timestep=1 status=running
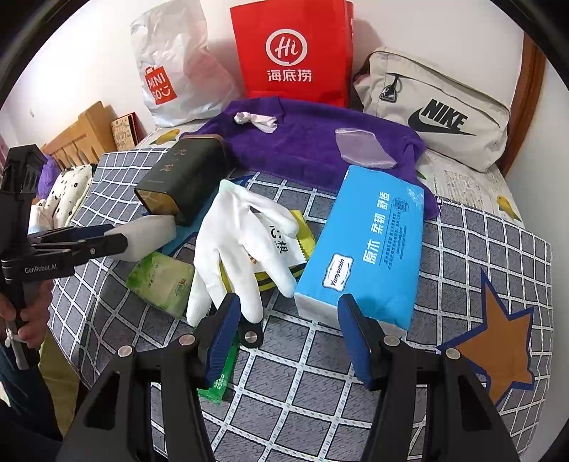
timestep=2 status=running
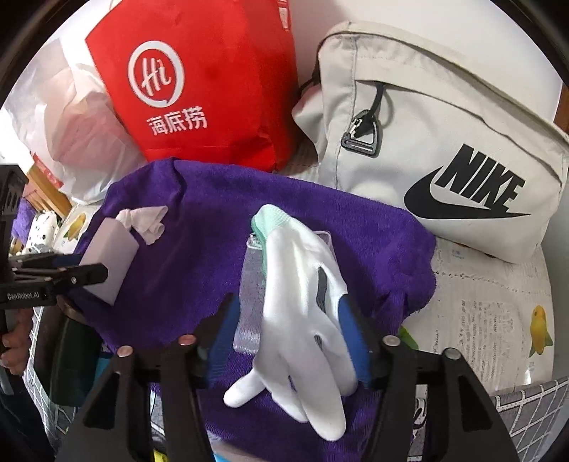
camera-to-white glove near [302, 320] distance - 11.4 cm
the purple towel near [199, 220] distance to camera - 22.1 cm
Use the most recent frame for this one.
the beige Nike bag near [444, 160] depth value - 12.9 cm
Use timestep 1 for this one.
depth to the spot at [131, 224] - 17.8 cm
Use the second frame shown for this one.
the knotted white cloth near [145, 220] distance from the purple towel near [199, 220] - 7.3 cm
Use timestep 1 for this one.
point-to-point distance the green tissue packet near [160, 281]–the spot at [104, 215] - 25.2 cm
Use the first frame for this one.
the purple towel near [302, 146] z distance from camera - 32.7 cm
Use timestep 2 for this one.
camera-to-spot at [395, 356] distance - 6.6 cm
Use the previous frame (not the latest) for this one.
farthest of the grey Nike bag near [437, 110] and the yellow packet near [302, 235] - The grey Nike bag
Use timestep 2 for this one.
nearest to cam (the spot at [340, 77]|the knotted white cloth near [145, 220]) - The spot at [340, 77]
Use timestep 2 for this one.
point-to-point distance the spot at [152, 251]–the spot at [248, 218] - 11.5 cm
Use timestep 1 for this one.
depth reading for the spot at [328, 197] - 26.7 cm
